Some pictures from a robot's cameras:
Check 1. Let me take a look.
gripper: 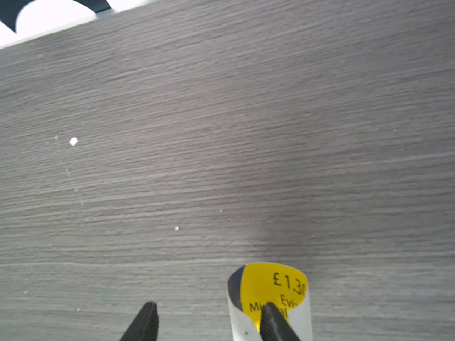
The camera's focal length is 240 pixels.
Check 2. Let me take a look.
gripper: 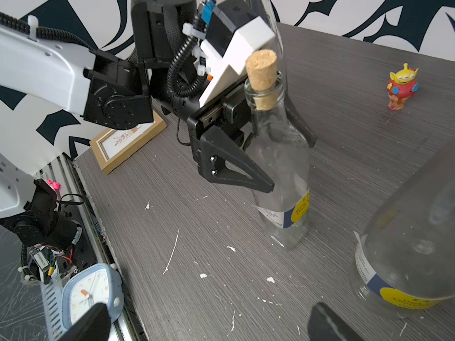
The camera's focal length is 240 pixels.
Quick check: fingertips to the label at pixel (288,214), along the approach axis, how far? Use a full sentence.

The label at pixel (288,214) lies ahead of the gripper tips, along the gripper axis, by 0.164 m.

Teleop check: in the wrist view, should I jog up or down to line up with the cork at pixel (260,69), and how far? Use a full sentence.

Aligning the fingers with the cork at pixel (260,69), as seen in the wrist camera, takes a vertical move of 0.077 m up.

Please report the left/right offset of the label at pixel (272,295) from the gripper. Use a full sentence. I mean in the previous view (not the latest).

Taken left-right from the claw, the label at pixel (272,295) is located 0.023 m right.

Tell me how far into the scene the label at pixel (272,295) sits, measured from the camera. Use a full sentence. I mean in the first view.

The image puts the label at pixel (272,295) at a depth of 0.095 m.

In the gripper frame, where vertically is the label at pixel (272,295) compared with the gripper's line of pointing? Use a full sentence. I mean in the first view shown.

To bring the jaws onto the label at pixel (272,295) vertically in the wrist view, the gripper should travel 0.006 m up.

